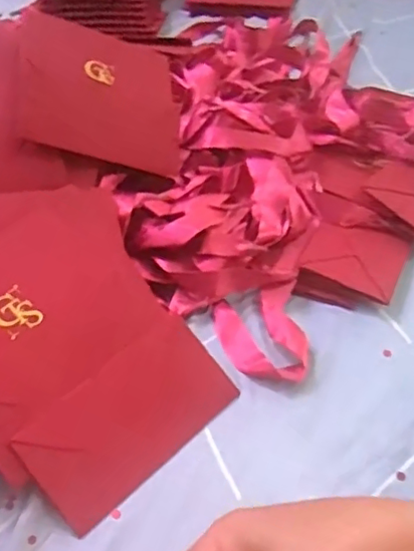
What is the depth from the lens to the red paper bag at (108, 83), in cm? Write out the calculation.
Opposite edges: (18, 72), (178, 115)
Actual size across the line of sight ≈ 14.1 cm
Apparent size = √((178 − 18)² + (115 − 72)²) = 166 px
Focal length ≈ 600 px
Distance = focal length × actual size / apparent size = 600 × 14.1 / 166 = 51.0 cm
